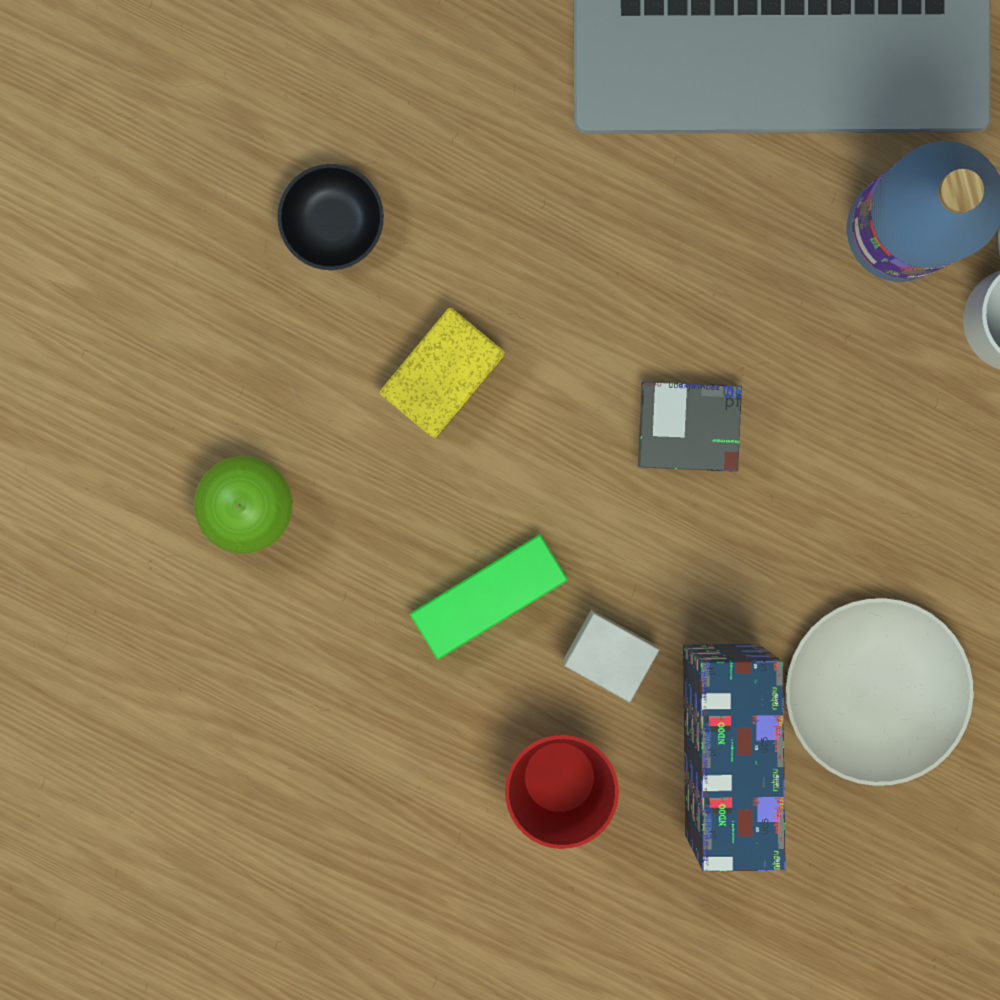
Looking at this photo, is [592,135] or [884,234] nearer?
[884,234]

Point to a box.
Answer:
(610, 656)

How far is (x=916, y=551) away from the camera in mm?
2275

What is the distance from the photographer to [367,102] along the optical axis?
227.2cm

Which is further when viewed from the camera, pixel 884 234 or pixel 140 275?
pixel 140 275

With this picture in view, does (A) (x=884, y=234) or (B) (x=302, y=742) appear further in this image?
(B) (x=302, y=742)

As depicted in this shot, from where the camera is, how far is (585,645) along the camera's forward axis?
221.3 centimetres

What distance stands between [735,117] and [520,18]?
0.194m

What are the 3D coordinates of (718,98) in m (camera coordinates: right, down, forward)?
(0.178, -0.326, 2.259)

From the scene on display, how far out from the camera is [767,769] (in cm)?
207.2

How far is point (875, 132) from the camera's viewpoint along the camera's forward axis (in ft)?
7.436

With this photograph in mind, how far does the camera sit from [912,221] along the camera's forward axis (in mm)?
2018

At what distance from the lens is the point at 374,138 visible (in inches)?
89.46

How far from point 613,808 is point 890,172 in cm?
53.5

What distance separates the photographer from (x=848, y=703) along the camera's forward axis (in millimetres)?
2273

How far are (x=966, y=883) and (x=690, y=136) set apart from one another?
0.652 meters

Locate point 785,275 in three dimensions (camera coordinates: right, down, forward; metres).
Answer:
(0.233, -0.184, 2.273)

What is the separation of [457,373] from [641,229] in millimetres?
195

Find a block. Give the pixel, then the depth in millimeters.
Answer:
(488, 596), 2251 millimeters
